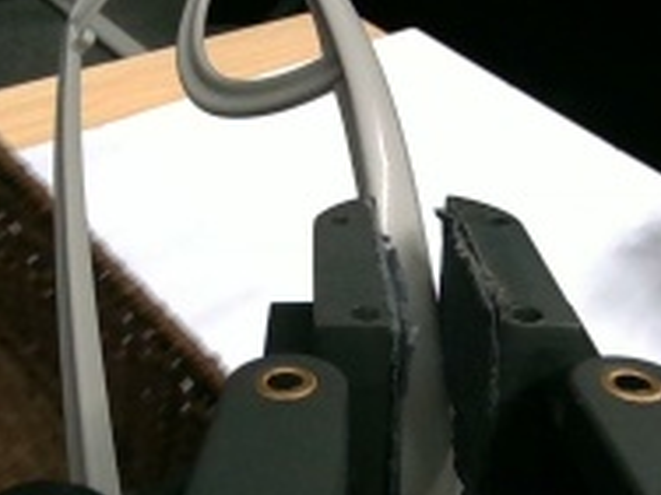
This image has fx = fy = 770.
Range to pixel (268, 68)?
About 0.706 meters
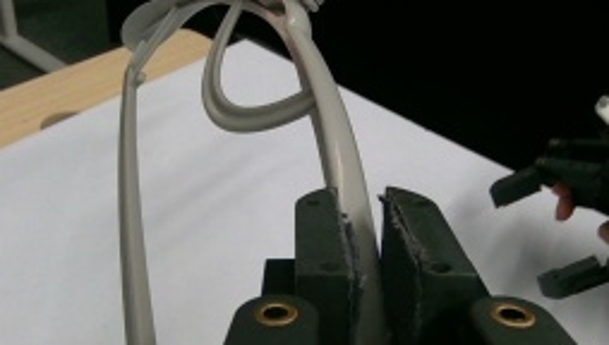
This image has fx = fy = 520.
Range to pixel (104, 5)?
About 2.100 meters
